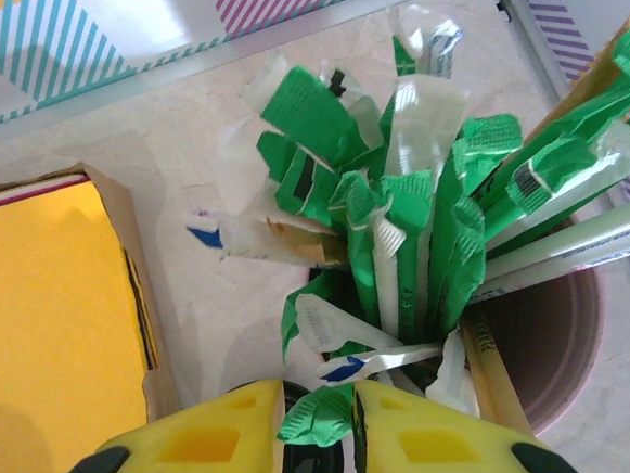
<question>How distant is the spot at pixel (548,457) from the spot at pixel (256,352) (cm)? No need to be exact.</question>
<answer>26 centimeters.</answer>
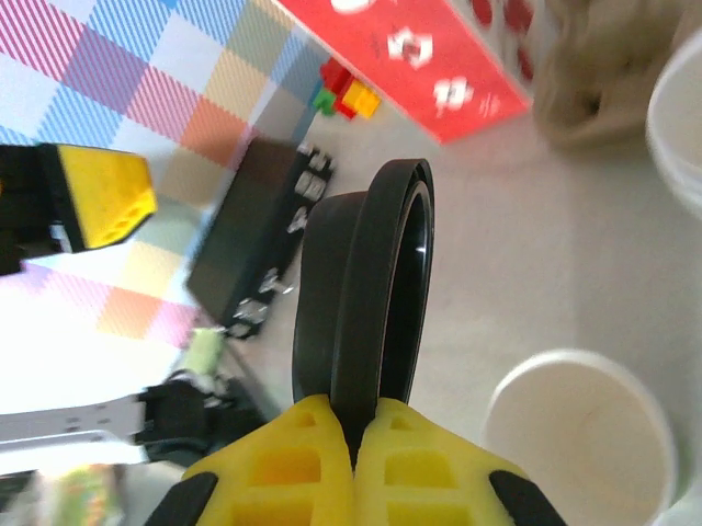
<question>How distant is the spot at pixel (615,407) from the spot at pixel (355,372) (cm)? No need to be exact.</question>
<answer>28 centimeters.</answer>
